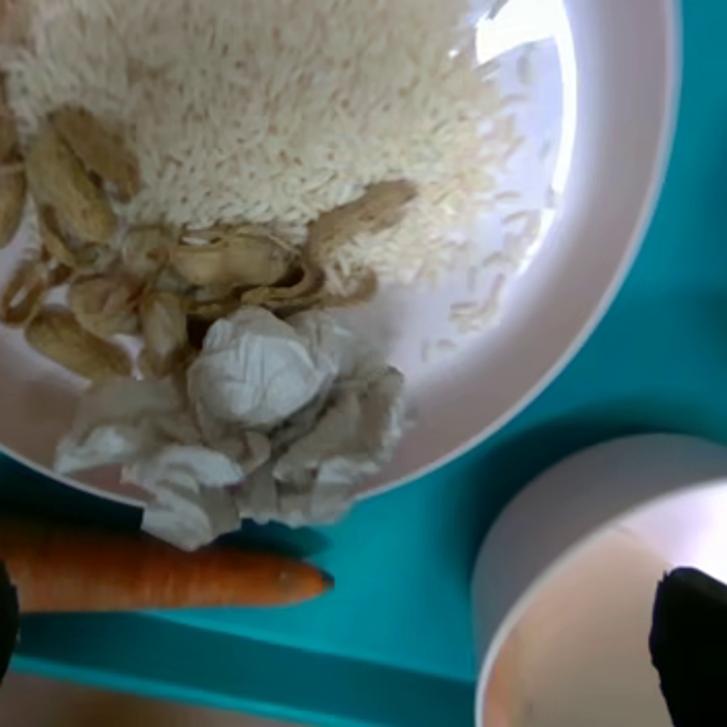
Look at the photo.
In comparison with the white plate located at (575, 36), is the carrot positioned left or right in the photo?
left
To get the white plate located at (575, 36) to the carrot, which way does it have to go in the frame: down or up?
down
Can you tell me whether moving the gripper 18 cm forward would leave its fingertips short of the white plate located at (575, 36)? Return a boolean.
False
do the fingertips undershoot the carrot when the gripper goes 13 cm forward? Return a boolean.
False
